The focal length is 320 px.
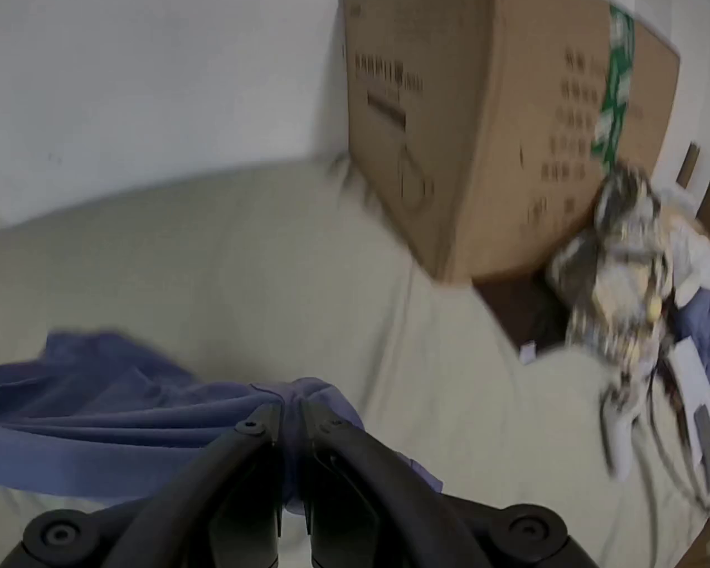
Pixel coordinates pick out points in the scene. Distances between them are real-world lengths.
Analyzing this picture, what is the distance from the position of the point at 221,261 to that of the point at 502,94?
1.598ft

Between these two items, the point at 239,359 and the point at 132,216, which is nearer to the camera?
the point at 239,359

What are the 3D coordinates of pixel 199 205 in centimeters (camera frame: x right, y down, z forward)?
(-35.1, -17.9, 64.7)

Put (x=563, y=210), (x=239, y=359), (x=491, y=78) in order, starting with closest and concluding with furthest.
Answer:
(x=491, y=78) → (x=239, y=359) → (x=563, y=210)

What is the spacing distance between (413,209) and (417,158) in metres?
0.086

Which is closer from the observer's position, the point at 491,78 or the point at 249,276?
the point at 491,78

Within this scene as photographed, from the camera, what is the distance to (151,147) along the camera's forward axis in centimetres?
70.4

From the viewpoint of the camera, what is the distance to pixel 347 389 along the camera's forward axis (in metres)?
0.360

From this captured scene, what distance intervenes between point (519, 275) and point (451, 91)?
1.100 ft

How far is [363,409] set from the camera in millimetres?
344

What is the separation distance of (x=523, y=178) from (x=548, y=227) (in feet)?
0.442

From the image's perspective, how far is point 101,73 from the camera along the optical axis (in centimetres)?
50.7

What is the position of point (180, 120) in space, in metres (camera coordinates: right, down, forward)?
(-0.455, -0.444, 0.687)

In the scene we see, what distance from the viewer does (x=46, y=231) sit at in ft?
1.907

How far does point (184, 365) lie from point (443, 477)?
33.6 cm

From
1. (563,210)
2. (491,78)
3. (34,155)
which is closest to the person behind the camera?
(491,78)

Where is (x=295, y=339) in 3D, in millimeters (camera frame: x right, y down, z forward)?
(-77, 74, 408)

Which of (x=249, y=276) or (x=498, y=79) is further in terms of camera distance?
(x=249, y=276)

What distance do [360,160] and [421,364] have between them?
0.541 metres

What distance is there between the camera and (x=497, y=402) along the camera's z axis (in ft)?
1.165

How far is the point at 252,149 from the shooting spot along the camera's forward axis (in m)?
0.816

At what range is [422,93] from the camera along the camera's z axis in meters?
0.394

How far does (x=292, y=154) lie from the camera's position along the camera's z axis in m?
0.866
